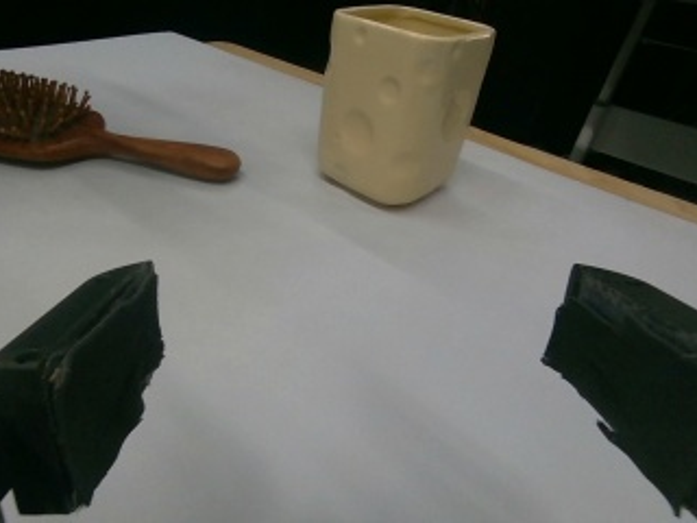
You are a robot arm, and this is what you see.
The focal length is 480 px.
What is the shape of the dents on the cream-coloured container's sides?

Round to oval

Find the distance between the brush @ column 11, row 120 and the camera. [meters]

0.294

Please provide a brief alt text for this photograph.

Hairbrush and cream container on white tabletop

Please determine how far apart the brush @ column 11, row 120 and the point at column 46, row 295 are. [meters]

0.157

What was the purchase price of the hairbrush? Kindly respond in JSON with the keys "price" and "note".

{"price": null, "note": "The price cannot be determined from the photograph."}

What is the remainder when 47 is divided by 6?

The remainder when 47 is divided by 6 is 5.

Between the point at column 678, row 288 and the point at column 329, row 360, what's closest to the camera?

point at column 329, row 360

